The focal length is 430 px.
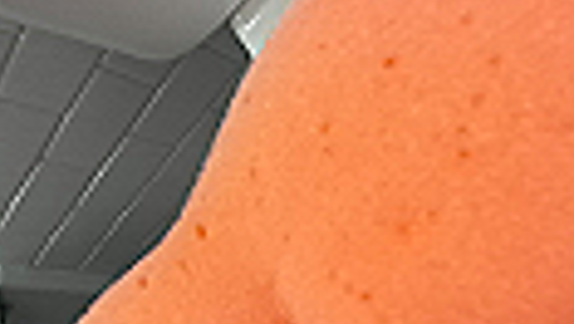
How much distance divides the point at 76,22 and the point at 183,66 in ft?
0.896

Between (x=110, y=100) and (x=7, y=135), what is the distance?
0.406 ft

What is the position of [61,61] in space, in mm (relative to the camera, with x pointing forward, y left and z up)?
(470, 244, 108)

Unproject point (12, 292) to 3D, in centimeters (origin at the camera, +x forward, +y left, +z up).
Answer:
(66.8, 43.8, -20.8)

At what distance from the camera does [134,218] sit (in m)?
0.726

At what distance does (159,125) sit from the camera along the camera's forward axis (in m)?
0.599

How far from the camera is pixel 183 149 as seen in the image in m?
0.655

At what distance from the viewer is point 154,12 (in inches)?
10.89

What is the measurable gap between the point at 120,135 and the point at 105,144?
0.080 feet

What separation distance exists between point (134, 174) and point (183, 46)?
0.386 meters

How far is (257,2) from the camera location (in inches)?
11.40

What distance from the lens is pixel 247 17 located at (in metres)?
0.296

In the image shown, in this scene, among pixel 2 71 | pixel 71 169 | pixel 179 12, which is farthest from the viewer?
pixel 71 169

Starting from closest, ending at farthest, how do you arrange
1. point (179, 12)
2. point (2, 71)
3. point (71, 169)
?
point (179, 12) < point (2, 71) < point (71, 169)

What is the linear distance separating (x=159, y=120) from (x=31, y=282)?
1.200 feet

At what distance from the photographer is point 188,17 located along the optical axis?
286 millimetres

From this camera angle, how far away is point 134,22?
0.918 ft

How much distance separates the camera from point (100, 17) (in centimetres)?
27.2

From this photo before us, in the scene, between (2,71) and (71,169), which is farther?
(71,169)

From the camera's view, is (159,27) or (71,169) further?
(71,169)

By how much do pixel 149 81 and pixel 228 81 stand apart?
0.105 meters

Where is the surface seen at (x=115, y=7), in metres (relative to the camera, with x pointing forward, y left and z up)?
(0.267, 0.104, 0.094)
